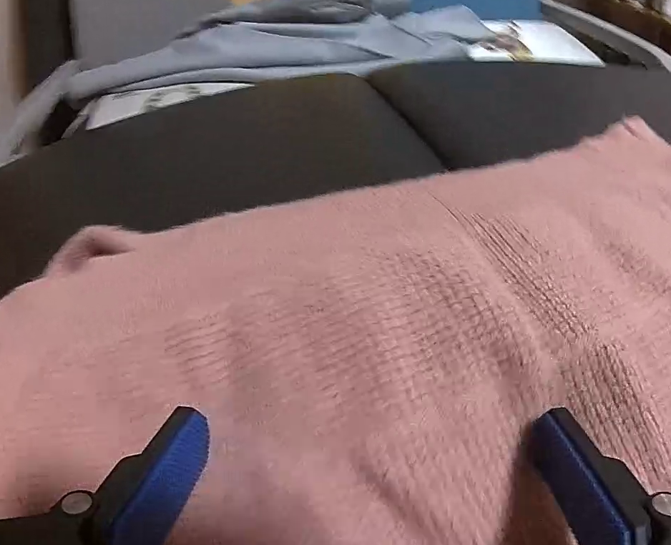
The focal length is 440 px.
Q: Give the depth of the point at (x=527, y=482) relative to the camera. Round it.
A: 9 cm
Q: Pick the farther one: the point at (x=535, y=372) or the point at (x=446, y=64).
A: the point at (x=446, y=64)
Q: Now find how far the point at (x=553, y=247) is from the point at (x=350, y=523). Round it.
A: 11 cm
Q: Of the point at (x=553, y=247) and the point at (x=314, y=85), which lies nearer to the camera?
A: the point at (x=553, y=247)
